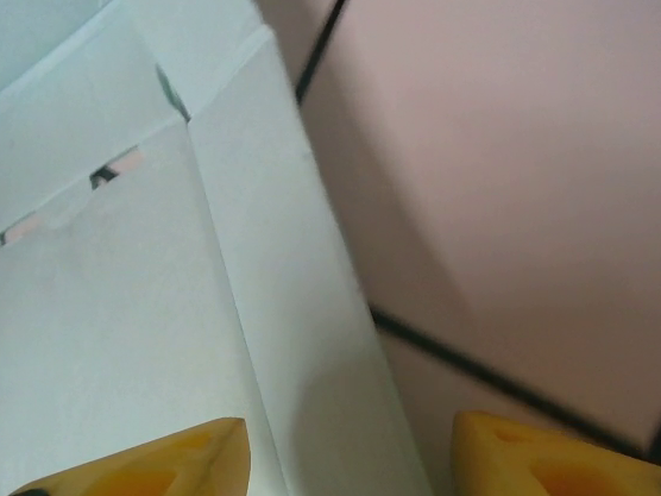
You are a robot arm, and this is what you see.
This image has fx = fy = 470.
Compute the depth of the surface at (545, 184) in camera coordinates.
approximately 9.3 centimetres
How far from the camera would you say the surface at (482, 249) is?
approximately 9.7 centimetres
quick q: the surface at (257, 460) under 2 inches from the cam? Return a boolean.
false
